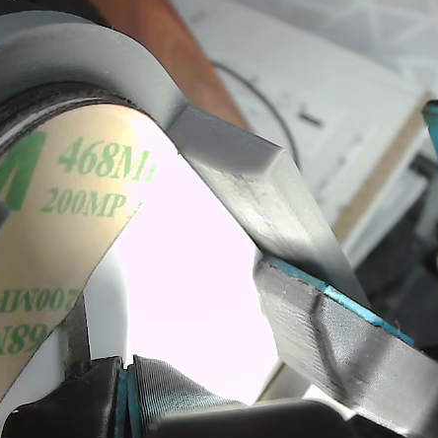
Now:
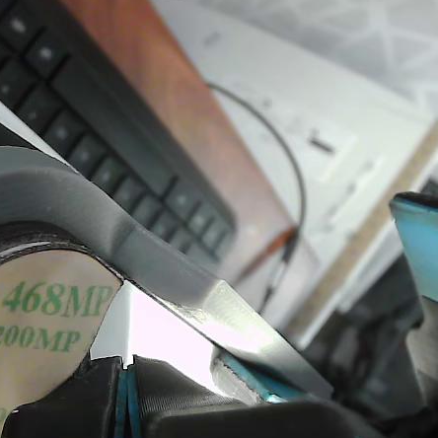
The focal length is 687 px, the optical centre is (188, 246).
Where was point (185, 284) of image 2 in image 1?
[246, 154]
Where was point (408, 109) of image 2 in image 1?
[397, 82]
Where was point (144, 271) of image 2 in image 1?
[200, 143]
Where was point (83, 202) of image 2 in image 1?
[138, 70]
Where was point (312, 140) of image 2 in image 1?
[301, 114]
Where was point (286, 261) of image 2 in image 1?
hidden
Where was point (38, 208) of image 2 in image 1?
[95, 69]
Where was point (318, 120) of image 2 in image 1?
[306, 96]
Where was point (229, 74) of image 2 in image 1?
[216, 51]
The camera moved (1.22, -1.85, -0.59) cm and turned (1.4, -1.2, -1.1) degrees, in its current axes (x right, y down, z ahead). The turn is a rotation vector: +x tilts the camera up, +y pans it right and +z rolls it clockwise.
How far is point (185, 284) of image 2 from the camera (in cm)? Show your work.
Match in image 1: (246, 154)
Lens distortion: small
With the camera's turn undone = (246, 154) rotated by (-1.4, 1.2, 1.1) degrees = (262, 172)
Parallax in y = 172 - 284 = -112 px
Pixels from centre = 172 - 246 = -74 px
Depth = (focal length * move down - pixels from centre * move ahead) / parallax = (687 * (-1.85) - (-74) * (-0.59)) / (-112) = (-1270.95 - 43.66) / (-112) = -1314.61 / (-112) = 11.7 cm
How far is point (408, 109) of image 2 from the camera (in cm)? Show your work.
Match in image 1: (397, 82)
Lens distortion: too large to triangulate
Depth ~ 169.6 cm
